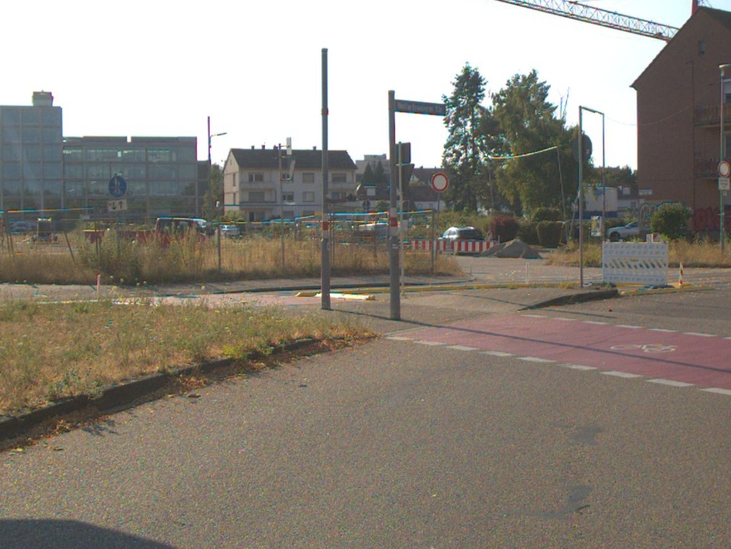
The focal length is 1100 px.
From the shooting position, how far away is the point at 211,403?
9.45 m

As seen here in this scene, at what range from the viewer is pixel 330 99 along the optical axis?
20.4m

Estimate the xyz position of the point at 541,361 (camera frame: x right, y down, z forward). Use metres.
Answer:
(1.95, 0.91, 12.19)

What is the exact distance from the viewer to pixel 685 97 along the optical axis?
6268 centimetres

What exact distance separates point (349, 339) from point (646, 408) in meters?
5.80

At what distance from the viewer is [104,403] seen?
368 inches

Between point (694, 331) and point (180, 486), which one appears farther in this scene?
point (694, 331)

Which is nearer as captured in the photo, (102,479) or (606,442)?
(102,479)

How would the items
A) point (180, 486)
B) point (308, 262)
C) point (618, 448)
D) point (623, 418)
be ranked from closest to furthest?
point (180, 486) < point (618, 448) < point (623, 418) < point (308, 262)

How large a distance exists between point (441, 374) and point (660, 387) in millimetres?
2216

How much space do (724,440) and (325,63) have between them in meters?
13.9

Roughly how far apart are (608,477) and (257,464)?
2220mm

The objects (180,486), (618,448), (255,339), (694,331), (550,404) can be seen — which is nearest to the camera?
(180,486)

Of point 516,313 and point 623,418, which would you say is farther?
point 516,313

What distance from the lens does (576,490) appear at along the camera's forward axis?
21.2ft

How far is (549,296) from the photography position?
68.7ft

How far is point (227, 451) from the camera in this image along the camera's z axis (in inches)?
298

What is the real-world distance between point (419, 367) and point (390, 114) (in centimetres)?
738

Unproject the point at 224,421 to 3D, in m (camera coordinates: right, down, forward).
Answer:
(-1.09, 1.09, 8.67)

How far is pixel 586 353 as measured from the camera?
506 inches

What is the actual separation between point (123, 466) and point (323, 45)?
45.4 ft

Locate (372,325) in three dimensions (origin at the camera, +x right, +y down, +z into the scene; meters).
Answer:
(0.10, 0.68, 15.56)

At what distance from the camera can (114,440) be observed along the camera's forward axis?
7.99 meters
